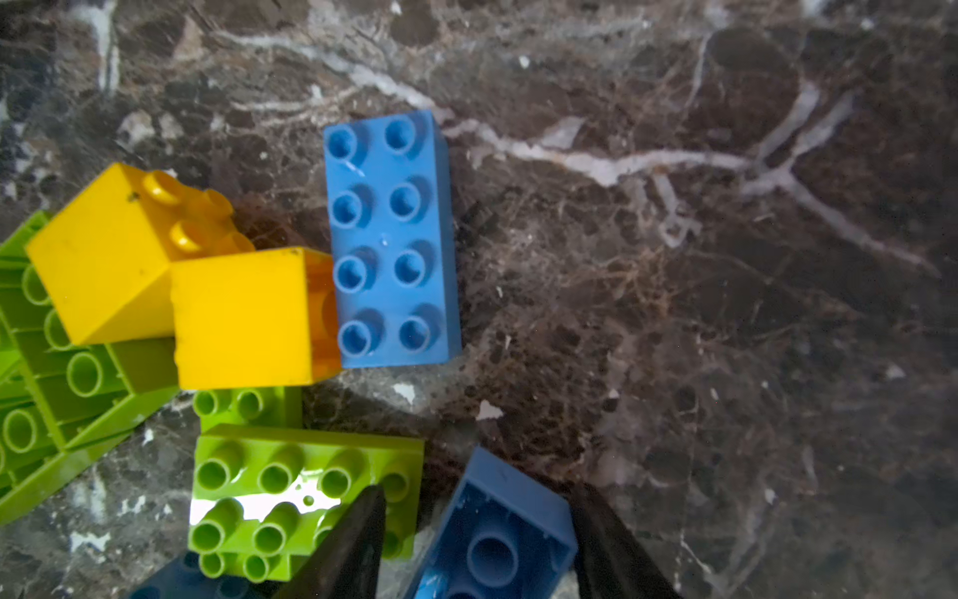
To spot the lime oblong brick near column 306, row 498 near the beginning of an edge-to-edge sweep of the photo, should the sweep begin at the left or right edge?
left
If you flipped this picture across its vertical axis, on which side of the small blue brick near column 495, row 539 would the lime oblong brick near column 306, row 498 be: right or left?
right
